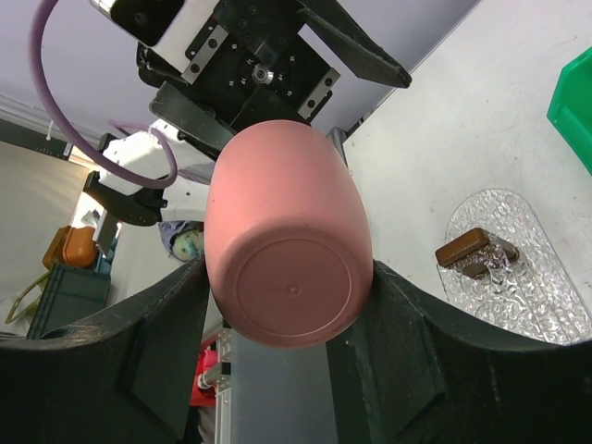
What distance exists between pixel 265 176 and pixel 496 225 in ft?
1.371

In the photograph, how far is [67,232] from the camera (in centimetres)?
235.7

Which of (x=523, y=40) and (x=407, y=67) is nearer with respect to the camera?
(x=523, y=40)

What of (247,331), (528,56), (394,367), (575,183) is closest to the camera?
(394,367)

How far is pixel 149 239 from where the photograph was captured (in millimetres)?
2560

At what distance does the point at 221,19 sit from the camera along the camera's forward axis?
0.754ft

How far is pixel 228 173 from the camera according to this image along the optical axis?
14.4cm

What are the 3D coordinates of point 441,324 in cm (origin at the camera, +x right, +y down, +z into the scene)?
(3.3, 2.3, 8.0)

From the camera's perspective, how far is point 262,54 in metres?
0.242

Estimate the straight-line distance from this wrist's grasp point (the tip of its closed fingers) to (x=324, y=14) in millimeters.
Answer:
151

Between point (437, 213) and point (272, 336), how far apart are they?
0.465m

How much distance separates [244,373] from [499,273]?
641mm

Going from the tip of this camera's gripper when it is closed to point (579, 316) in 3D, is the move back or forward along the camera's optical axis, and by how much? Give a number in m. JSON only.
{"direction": "forward", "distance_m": 0.204}

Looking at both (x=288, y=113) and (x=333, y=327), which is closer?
(x=333, y=327)

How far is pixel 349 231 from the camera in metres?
0.115

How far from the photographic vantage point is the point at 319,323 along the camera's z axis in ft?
0.416

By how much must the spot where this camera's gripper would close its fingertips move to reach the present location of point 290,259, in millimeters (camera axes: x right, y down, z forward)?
(2, -7, -34)

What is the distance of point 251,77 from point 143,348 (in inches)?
8.43

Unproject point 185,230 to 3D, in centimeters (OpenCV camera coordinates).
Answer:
(-75.9, 7.1, 254.6)

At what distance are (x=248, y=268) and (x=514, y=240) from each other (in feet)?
1.369

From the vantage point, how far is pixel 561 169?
408 mm

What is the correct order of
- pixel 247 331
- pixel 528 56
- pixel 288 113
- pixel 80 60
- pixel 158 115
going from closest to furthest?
pixel 247 331
pixel 158 115
pixel 288 113
pixel 528 56
pixel 80 60

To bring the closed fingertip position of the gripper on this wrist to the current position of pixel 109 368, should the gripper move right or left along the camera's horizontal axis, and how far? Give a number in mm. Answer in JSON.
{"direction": "left", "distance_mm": 30}

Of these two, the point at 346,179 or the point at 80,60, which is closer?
the point at 346,179

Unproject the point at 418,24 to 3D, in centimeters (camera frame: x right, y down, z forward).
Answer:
(23.1, -36.4, 66.9)

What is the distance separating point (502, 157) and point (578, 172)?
9.4cm

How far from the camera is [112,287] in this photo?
2273 millimetres
